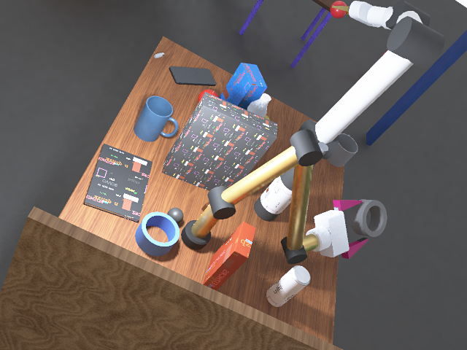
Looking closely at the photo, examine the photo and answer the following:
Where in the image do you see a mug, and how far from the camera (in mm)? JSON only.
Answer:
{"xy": [154, 122], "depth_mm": 1448}

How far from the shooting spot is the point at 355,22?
4180mm

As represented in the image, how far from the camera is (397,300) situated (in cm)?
251.8

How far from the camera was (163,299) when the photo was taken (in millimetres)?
821

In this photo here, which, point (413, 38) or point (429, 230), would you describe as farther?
point (429, 230)

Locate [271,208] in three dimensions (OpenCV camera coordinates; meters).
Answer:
(0.105, 0.093, 1.492)

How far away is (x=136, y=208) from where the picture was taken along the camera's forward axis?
133.4 centimetres

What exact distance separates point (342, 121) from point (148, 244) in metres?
0.61

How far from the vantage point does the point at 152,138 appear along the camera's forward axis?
1.50 meters

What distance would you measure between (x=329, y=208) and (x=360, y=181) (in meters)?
1.31

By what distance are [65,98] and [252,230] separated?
1.40 meters

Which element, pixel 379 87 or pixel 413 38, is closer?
pixel 413 38

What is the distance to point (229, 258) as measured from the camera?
1205 mm

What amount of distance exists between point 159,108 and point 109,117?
3.051ft

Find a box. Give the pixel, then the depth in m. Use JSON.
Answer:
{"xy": [230, 256], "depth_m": 1.199}

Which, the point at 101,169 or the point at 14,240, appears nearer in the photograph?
the point at 101,169

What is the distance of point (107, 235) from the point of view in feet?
4.14

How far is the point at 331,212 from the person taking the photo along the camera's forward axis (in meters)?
1.48

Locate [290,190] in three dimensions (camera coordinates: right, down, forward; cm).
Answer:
(15.3, 4.2, 143.0)
